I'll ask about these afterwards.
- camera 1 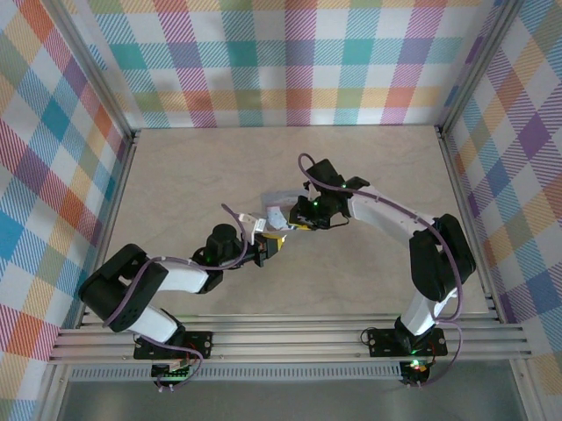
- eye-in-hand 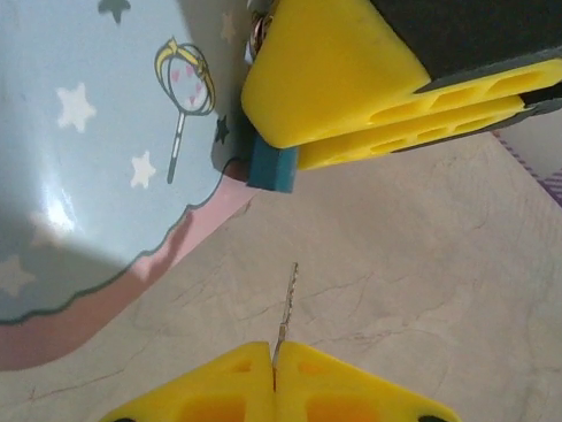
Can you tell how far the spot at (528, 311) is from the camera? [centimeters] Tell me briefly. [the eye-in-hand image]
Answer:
Around 36.6 centimeters.
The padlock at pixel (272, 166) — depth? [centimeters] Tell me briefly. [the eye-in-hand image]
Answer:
Roughly 10.5 centimeters from the viewpoint.
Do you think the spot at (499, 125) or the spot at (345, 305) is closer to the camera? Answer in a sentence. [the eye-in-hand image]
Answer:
The spot at (499, 125) sits closer.
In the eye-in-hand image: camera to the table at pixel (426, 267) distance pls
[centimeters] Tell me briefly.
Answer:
Depth: 31.7 centimeters.
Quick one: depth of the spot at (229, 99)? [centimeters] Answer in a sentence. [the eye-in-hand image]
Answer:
It's about 10.7 centimeters away.
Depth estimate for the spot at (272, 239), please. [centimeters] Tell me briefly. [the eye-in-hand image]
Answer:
24.7 centimeters, roughly.
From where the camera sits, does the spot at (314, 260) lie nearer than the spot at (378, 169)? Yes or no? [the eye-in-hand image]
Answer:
Yes
